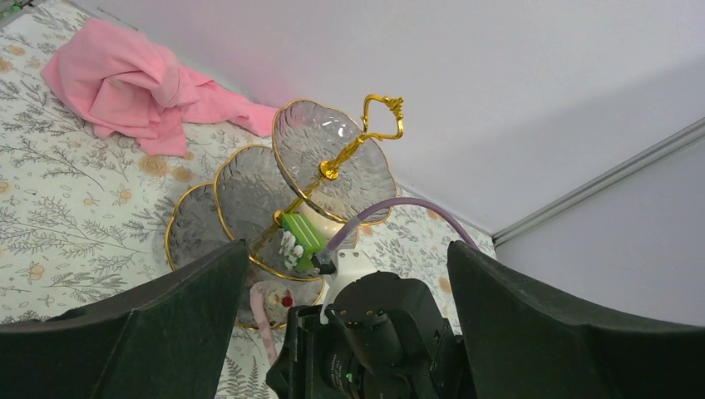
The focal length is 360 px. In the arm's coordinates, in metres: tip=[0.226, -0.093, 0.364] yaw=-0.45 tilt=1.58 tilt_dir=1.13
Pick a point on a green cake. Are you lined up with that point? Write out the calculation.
Green cake: pixel (300, 237)
Spot straight below the gripper: below the picture
Gap right in the picture ≈ 0.073 m
Gap up in the picture ≈ 0.157 m
Picture right, in the arm's axes = (cos(yaw), sin(yaw)) = (cos(-0.45), sin(-0.45)) = (0.900, -0.435)
Picture up, in the arm's axes = (-sin(yaw), cos(yaw)) = (0.435, 0.900)
Move = gap right × picture right + gap up × picture up = 0.073 × (0.900, -0.435) + 0.157 × (0.435, 0.900) = (0.134, 0.110) m
Target = tip + move = (0.226, -0.093) + (0.134, 0.110) = (0.360, 0.017) m
Distance to move = √(0.134² + 0.110²) = 0.173 m
Lined up (within 0.02 m)? 0.173 ≥ 0.02, so no
